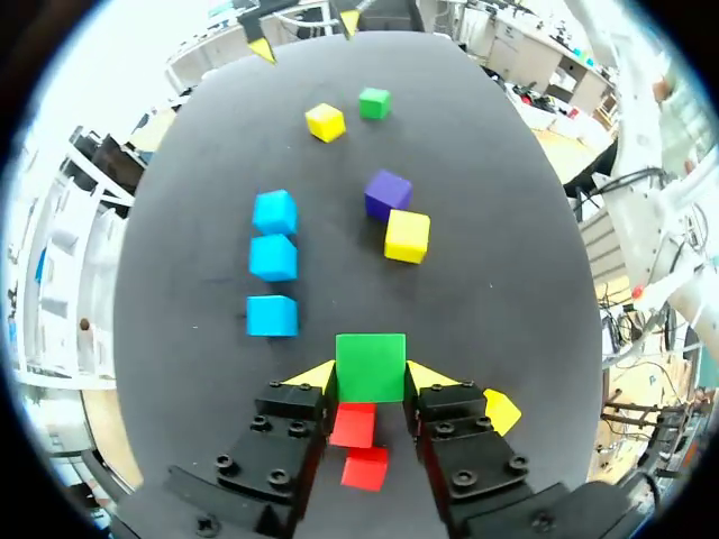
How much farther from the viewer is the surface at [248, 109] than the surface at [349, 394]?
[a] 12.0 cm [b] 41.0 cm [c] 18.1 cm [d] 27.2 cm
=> c
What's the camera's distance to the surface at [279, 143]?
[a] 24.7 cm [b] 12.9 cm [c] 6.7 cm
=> a
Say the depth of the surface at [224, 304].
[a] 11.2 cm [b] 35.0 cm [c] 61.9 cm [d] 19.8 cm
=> d
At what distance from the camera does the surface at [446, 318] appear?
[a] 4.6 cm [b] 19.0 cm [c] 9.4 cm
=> b
